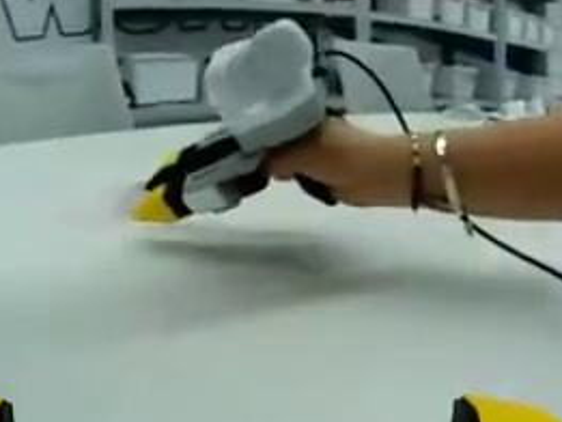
viewer distance to the surface at (x=509, y=324)	25.7cm
distant one of the surface at (x=457, y=250), the surface at (x=483, y=418)	the surface at (x=457, y=250)
depth at the surface at (x=13, y=37)	220.4cm
distance from camera to the surface at (x=76, y=110)	126.8cm
measured depth of the surface at (x=63, y=143)	92.8cm
the surface at (x=535, y=244) z-depth	37.9cm
the surface at (x=13, y=37) to the surface at (x=76, y=110) dist	149.8cm
